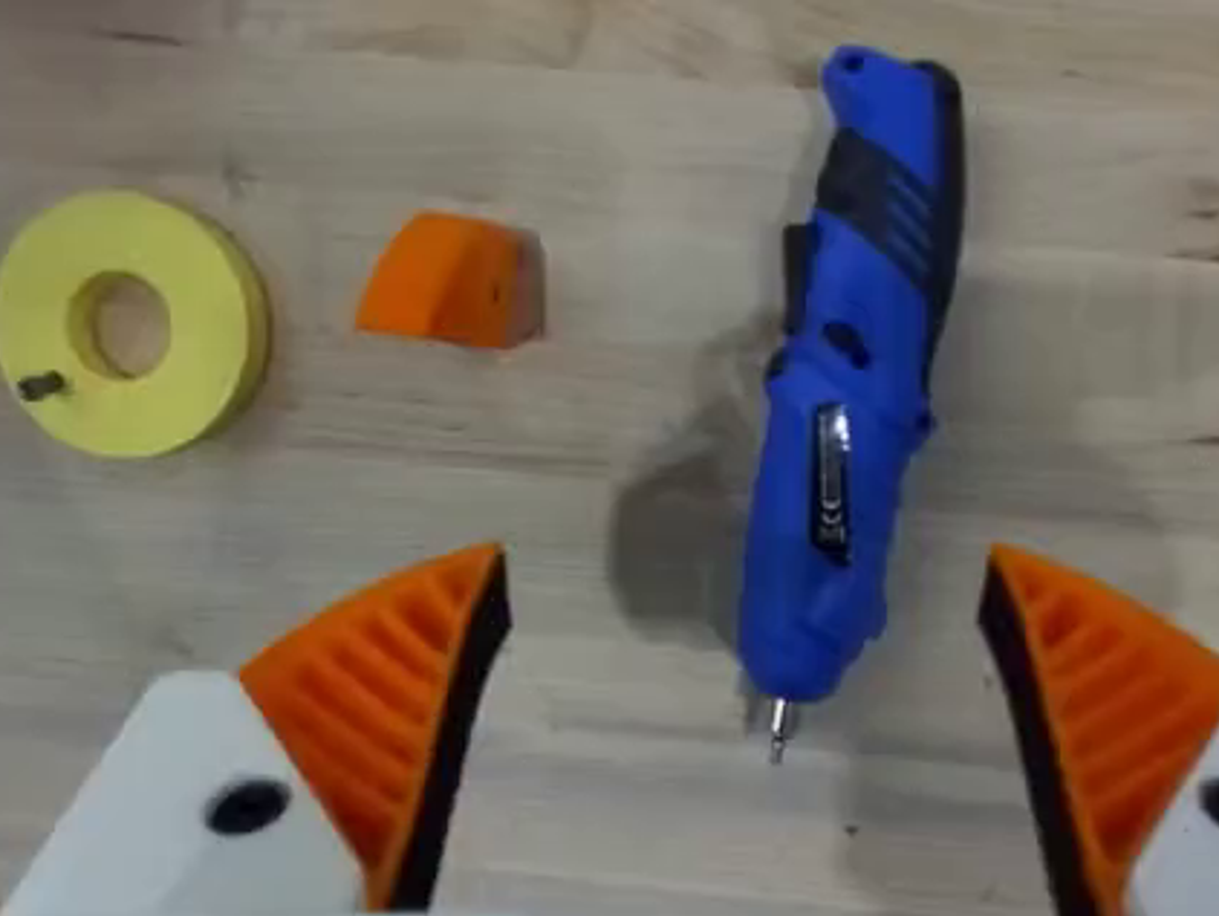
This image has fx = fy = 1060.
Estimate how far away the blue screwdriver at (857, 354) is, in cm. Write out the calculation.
True size ~ 20.0 cm
Endpoints: (814, 699), (894, 60)
Size in pixels = sqrt((894 - 814)**2 + (699 - 60)**2) = 644 px
Depth = focal length * true size / size in pixels = 1060 * 20.0 / 644 = 32.9 cm
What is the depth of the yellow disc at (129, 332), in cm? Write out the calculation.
True size ~ 8.7 cm
Endpoints: (129, 195), (129, 455)
Size in pixels = 455 - 195 = 260 px
Depth = focal length * true size / size in pixels = 1060 * 8.7 / 260 = 35.5 cm
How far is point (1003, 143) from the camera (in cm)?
35.4
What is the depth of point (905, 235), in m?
0.322
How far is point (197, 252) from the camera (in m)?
0.352
